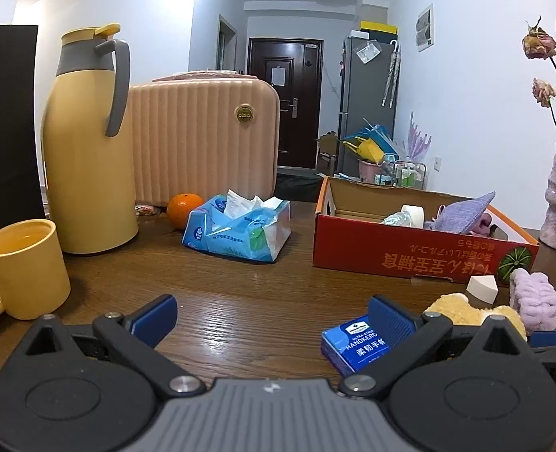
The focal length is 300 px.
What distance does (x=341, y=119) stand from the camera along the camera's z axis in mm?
2911

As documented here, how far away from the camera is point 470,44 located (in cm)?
114.9

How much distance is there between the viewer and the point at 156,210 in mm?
515

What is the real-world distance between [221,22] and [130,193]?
11.699 feet

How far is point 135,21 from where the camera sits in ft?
7.184

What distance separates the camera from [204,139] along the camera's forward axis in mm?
468

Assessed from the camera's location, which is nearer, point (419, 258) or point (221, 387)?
point (221, 387)

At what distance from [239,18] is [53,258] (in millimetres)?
4569

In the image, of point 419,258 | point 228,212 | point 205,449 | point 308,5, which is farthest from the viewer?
point 308,5

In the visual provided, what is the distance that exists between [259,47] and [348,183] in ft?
14.889

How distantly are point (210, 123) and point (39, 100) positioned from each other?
12.141 ft

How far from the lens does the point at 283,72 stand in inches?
168.00

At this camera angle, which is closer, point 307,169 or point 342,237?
point 342,237

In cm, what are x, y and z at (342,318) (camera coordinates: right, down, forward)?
(6.4, 9.2, 28.1)

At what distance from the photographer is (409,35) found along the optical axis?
2141 millimetres

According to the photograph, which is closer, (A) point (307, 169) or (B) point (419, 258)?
(B) point (419, 258)

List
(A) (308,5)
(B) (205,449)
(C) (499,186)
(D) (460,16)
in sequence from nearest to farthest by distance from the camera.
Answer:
(B) (205,449) → (C) (499,186) → (D) (460,16) → (A) (308,5)

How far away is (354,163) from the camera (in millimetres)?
2949

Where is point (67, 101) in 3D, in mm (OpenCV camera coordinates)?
(-263, -154, 281)

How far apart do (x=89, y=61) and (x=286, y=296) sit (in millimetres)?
382

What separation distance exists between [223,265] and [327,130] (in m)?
4.505

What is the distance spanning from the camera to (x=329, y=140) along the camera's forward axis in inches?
154.04

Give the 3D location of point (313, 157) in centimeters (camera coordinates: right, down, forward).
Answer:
(56.8, -110.7, 472.1)
